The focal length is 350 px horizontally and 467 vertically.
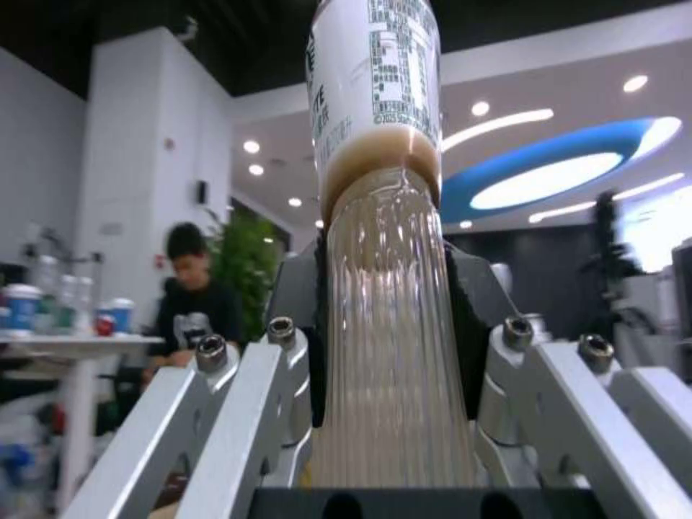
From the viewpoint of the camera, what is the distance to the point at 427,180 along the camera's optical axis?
0.415 ft

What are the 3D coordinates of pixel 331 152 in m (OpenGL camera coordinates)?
(-0.006, 0.029, -0.130)

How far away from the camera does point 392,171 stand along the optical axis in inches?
4.79

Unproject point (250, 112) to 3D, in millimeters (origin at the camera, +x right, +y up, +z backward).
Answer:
(-1144, 1269, -4121)

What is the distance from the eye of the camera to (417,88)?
12.8 centimetres

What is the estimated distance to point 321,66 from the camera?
5.44 inches

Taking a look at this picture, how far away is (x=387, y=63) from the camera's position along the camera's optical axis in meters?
0.126

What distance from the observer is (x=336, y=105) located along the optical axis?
0.131 metres

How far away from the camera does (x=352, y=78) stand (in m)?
0.128

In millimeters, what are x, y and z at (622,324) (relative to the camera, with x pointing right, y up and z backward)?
(1256, -235, -1600)

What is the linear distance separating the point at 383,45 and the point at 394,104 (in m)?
0.018

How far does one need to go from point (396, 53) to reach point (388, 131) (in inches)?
0.92

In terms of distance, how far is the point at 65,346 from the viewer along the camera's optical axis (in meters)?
1.300

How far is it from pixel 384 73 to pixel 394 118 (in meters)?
0.014

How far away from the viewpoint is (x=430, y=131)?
127mm

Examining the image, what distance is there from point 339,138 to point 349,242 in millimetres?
34
